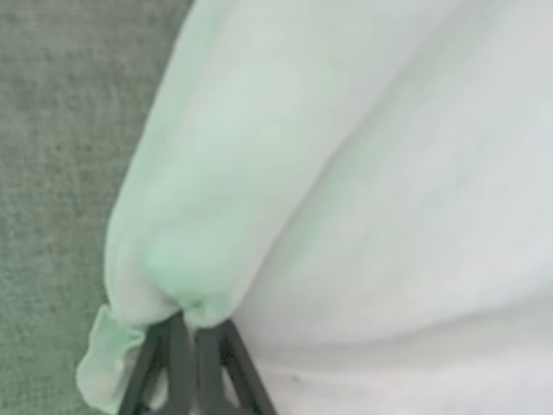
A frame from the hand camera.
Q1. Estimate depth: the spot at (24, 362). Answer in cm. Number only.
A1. 7.7

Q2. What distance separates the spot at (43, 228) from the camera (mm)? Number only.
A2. 74

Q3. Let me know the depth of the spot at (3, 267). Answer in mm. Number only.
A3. 73

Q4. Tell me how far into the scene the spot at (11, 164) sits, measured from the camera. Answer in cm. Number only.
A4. 7.0

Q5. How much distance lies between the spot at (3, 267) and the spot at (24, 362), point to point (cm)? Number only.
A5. 1.5

